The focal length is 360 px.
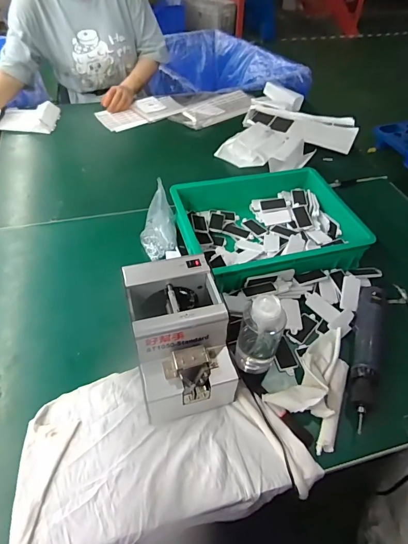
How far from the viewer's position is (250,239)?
2.463 feet

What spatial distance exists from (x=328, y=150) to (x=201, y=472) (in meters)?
0.86

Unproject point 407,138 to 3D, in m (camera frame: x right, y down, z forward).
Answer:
(1.188, -0.783, 2.088)

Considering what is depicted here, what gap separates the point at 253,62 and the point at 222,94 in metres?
0.53

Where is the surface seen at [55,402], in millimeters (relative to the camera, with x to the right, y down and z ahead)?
(-214, 188, 513)

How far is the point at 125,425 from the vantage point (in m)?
0.50

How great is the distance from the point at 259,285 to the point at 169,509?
0.36 m

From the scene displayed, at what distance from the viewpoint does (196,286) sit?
0.53 meters

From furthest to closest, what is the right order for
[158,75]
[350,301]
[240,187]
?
[158,75] → [240,187] → [350,301]

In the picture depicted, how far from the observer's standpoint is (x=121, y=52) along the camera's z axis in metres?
1.16

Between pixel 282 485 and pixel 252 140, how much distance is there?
0.79m

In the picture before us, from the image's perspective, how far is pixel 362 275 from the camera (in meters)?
0.70

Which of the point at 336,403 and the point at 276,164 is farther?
the point at 276,164

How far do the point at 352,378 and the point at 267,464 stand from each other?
184 millimetres

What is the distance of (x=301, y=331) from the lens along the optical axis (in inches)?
23.94

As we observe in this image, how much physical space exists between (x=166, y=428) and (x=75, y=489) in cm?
13.1

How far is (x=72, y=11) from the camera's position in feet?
3.51

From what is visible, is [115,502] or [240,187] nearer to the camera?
[115,502]

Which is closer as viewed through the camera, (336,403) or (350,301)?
(336,403)

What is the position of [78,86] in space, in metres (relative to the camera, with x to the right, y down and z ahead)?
(-0.432, -0.641, 1.233)

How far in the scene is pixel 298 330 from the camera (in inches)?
23.89

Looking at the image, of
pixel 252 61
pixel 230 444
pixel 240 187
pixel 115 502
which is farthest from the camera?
pixel 252 61

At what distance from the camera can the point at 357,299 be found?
63.8 cm
